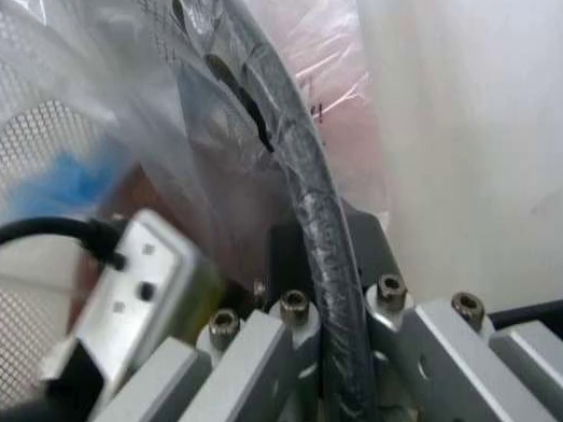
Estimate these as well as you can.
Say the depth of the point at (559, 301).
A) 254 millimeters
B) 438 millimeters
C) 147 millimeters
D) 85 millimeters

B)

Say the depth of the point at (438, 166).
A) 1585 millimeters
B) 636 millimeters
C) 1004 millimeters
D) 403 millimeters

D)

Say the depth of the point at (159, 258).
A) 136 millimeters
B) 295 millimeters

A)

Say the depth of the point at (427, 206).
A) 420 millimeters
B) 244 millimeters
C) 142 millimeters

A)

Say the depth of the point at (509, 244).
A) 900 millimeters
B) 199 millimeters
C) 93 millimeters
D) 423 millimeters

D)

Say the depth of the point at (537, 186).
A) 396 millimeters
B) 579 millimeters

A)

